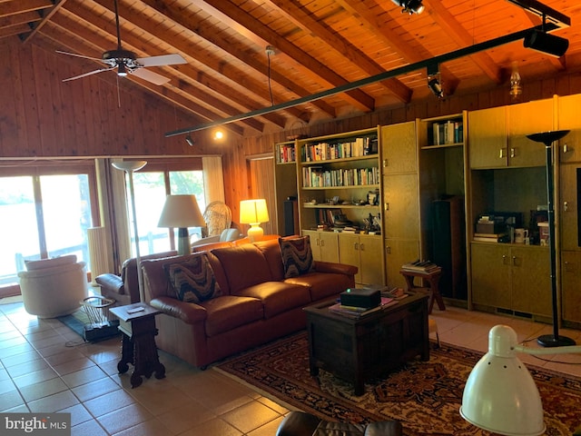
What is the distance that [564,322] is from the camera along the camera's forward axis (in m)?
4.21

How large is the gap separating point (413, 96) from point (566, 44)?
2.61m

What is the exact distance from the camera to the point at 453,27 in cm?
395

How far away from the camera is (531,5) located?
278 centimetres

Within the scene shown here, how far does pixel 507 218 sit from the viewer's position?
474 cm

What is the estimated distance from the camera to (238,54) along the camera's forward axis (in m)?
5.37

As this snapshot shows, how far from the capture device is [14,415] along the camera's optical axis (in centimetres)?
314

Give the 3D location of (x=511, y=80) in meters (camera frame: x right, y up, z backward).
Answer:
(2.28, 1.42, -4.46)

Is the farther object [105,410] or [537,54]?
[537,54]

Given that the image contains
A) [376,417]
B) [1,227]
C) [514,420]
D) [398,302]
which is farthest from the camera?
[1,227]

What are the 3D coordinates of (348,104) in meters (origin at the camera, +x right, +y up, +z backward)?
(0.85, 1.67, -6.35)

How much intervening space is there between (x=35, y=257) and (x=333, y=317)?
601 cm

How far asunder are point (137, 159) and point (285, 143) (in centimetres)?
286

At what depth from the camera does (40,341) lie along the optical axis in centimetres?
468

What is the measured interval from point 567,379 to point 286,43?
4.22 m

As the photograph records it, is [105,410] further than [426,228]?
No

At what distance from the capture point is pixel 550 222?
3.74 m

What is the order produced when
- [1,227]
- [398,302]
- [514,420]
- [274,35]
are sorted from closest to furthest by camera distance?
1. [514,420]
2. [398,302]
3. [274,35]
4. [1,227]

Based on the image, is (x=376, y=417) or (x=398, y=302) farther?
(x=398, y=302)

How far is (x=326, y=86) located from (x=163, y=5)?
7.20 ft

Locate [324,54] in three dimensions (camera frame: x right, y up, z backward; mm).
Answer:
(408, 1953, -5184)

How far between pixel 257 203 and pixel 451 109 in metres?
2.93

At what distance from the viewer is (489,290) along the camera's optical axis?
468cm
